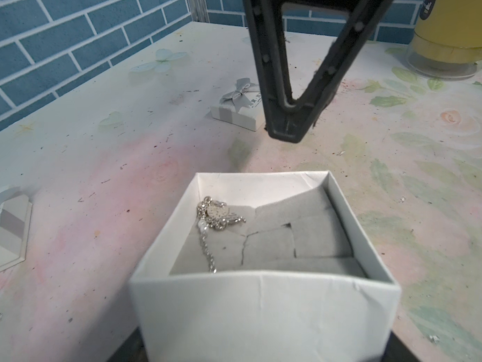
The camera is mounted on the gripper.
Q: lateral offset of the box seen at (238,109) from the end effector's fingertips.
left by 0.029 m
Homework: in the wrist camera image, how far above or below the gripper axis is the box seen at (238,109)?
up by 0.012 m
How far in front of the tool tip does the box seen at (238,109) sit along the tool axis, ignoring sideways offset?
0.244 m
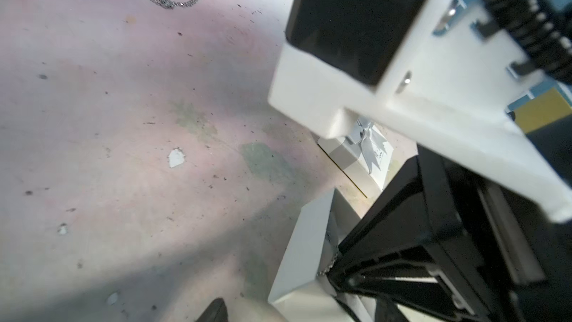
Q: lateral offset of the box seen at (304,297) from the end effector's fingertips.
right by 0.002 m
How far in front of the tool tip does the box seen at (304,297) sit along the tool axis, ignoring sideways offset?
0.015 m
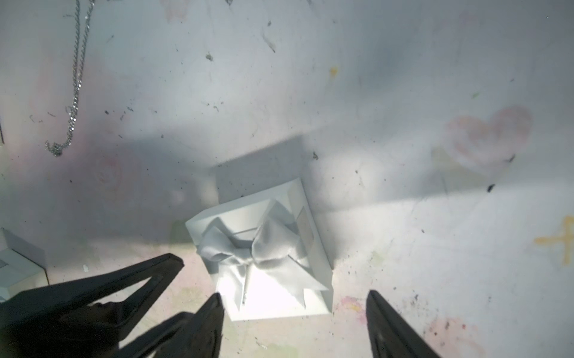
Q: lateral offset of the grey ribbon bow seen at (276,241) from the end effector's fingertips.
left by 0.007 m
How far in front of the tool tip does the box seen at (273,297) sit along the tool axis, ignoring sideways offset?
0.013 m
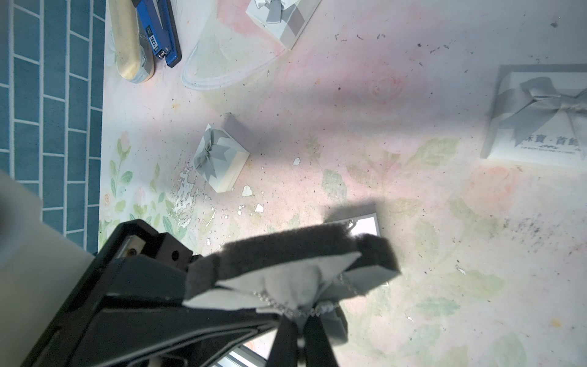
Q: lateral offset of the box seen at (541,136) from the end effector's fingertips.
right by 0.216 m
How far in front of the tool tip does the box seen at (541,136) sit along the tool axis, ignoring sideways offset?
0.123 m
